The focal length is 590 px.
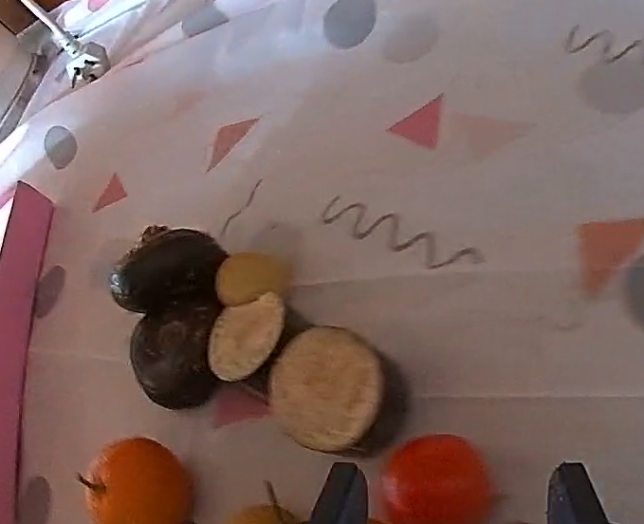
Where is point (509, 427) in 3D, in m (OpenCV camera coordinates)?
(0.051, 0.046, 0.152)

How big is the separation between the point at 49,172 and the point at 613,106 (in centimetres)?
35.3

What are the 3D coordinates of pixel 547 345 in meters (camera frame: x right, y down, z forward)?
(0.064, 0.024, 0.157)

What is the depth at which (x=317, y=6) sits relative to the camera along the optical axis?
11.12 inches

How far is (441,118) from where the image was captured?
221 mm

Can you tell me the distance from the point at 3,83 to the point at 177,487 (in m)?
0.48

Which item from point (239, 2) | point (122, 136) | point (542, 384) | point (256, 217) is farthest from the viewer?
point (122, 136)

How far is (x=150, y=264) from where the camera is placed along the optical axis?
211mm

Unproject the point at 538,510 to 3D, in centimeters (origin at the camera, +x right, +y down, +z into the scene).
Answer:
(5.5, 6.6, 13.6)

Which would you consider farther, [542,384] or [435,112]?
[435,112]

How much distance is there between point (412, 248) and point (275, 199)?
2.84 inches

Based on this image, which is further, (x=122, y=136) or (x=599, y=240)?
(x=122, y=136)

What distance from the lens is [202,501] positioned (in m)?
0.19

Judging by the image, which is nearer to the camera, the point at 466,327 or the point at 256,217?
the point at 466,327

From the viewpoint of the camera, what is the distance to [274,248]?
0.760ft

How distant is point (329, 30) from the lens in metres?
0.28

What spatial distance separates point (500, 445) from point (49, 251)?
285 millimetres

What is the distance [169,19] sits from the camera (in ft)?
1.30

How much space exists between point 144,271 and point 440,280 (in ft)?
0.35

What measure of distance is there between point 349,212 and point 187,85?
0.16 meters

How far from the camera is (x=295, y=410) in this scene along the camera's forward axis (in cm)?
16.1

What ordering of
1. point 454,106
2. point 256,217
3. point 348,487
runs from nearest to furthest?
1. point 348,487
2. point 454,106
3. point 256,217

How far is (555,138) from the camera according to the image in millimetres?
190
